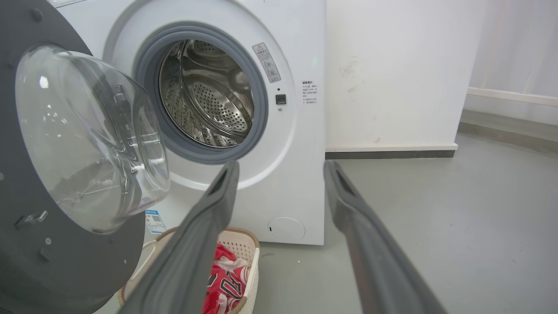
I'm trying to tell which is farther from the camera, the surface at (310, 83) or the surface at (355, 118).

The surface at (355, 118)

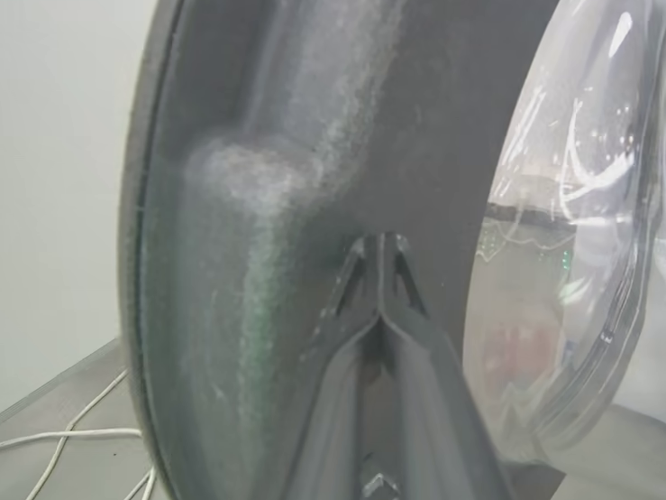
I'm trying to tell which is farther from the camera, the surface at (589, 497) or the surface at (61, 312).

The surface at (61, 312)

